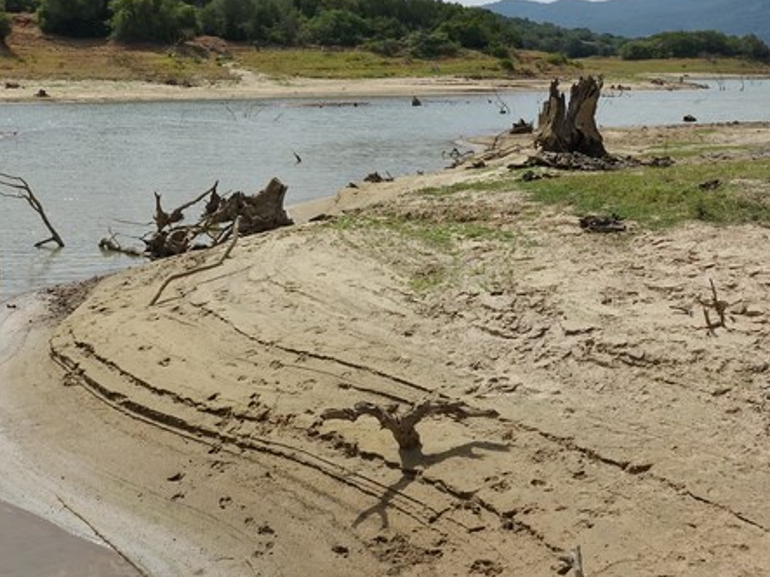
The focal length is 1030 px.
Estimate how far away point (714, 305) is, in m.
7.36
